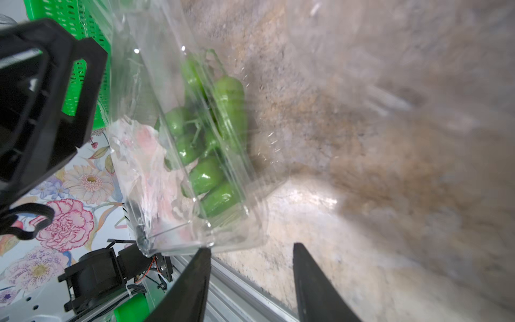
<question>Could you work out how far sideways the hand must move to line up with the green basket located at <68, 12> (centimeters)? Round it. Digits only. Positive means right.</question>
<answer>-27</answer>
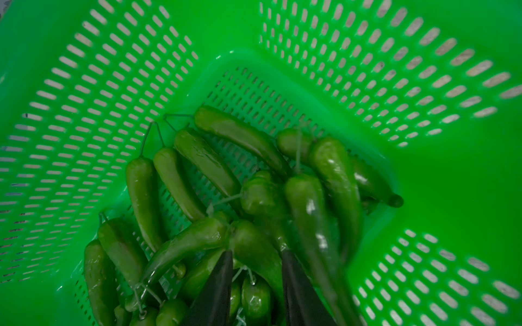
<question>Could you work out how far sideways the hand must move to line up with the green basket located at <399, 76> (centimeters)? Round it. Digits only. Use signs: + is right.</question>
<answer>+7</answer>
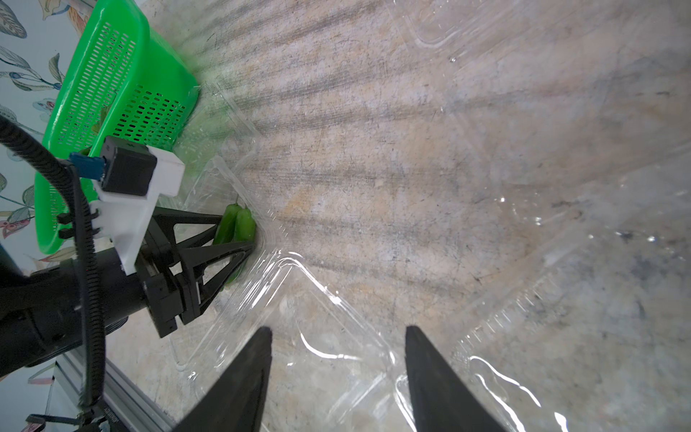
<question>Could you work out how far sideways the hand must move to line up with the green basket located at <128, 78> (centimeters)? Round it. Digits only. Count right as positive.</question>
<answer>-26</answer>
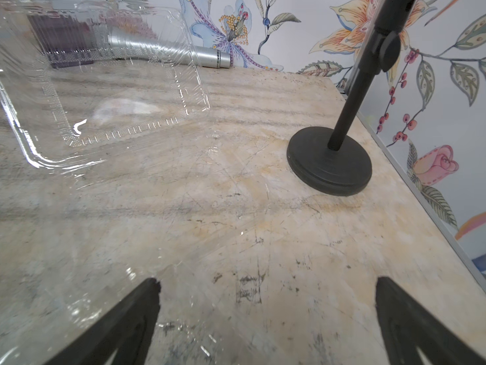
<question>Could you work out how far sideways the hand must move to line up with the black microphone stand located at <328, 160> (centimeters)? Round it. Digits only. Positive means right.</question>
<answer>+8</answer>
